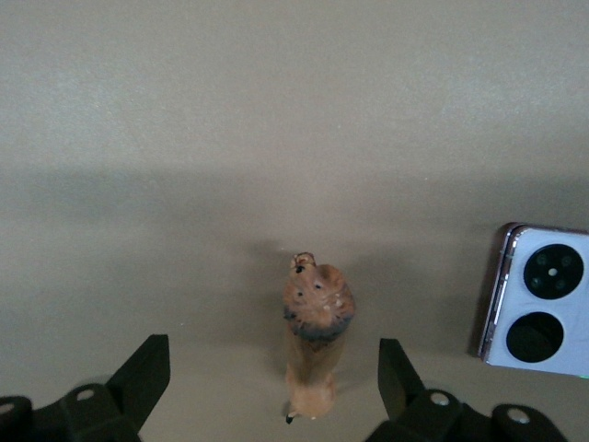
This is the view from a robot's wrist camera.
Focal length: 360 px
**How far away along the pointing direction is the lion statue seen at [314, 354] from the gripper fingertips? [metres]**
0.006 m

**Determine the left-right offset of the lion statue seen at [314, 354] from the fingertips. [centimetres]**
1.8 cm to the right

